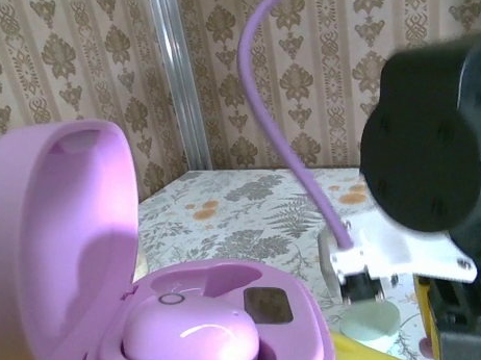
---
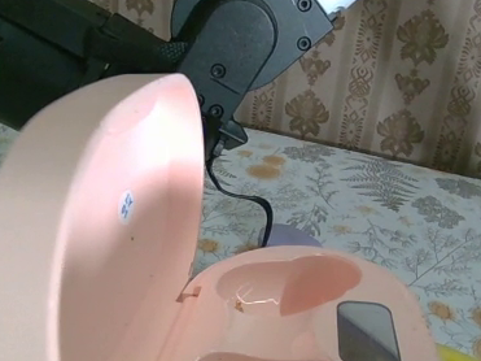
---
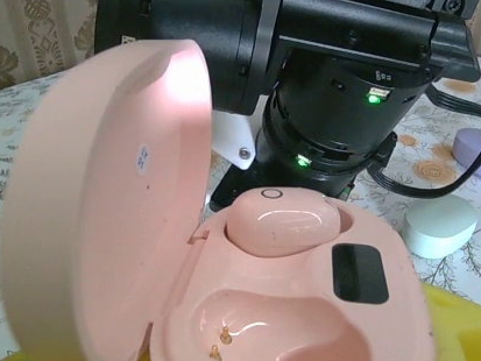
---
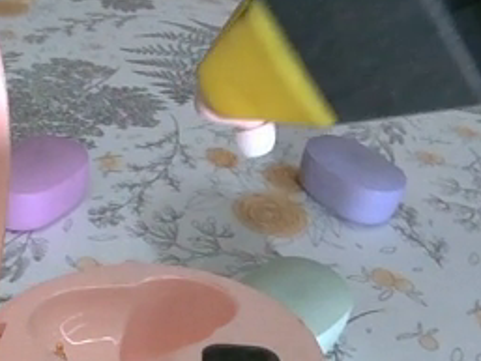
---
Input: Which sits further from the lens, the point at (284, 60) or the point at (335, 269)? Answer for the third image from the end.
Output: The point at (284, 60).
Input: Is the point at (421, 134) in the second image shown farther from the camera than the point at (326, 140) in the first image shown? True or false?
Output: False.
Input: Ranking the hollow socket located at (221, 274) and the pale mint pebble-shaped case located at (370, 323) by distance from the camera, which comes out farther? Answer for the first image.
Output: The pale mint pebble-shaped case.
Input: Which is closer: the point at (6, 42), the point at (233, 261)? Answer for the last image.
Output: The point at (233, 261).
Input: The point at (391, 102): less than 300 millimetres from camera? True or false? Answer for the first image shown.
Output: True.
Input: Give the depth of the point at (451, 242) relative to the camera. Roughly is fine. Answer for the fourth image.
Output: Approx. 400 millimetres.
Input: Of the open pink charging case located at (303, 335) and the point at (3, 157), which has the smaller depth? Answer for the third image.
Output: The open pink charging case located at (303, 335).
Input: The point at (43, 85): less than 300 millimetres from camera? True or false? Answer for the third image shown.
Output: False.
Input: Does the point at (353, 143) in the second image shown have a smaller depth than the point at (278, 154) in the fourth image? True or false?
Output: False.
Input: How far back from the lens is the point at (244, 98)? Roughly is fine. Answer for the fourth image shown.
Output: Approx. 183 millimetres.
